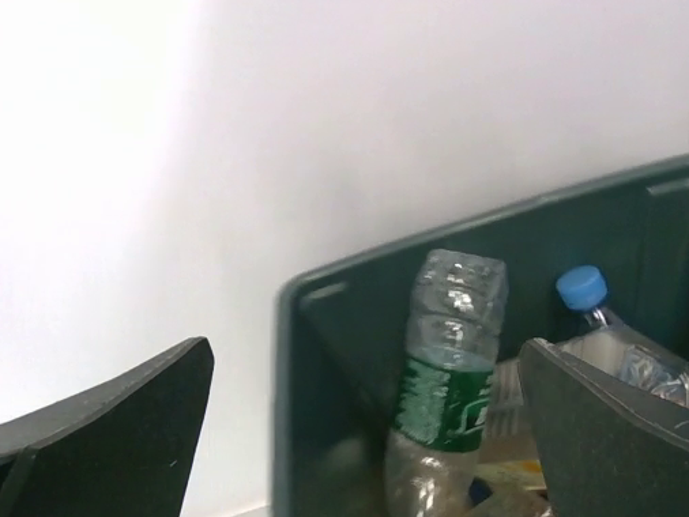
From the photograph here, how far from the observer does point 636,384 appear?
1.029ft

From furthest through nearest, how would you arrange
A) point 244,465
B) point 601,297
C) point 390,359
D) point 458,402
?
point 244,465, point 390,359, point 601,297, point 458,402

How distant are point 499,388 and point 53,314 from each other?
1.140ft

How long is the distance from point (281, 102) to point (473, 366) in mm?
207

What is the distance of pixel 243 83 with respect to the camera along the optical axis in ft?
1.097

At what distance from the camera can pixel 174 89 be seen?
331mm

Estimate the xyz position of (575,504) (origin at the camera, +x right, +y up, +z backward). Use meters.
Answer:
(0.048, -0.051, -0.106)

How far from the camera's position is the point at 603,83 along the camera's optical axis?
362 mm

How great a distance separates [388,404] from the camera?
1.471ft

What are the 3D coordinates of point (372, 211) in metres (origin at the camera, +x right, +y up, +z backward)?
(0.021, 0.035, -0.400)

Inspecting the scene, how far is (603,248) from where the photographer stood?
0.381 m

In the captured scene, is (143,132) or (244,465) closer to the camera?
(143,132)

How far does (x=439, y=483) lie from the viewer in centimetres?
33.0

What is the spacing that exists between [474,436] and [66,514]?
0.295 meters

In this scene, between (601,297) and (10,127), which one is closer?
(10,127)

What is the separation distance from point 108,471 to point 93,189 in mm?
309

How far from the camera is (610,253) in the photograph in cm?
38.5

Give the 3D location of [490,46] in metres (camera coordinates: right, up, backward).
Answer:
(0.093, 0.133, -0.339)

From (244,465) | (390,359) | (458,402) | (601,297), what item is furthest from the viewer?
(244,465)

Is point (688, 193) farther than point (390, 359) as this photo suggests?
No

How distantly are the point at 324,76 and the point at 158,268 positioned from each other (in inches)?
7.41

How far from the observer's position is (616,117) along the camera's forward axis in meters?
0.379

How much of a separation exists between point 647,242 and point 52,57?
15.98 inches
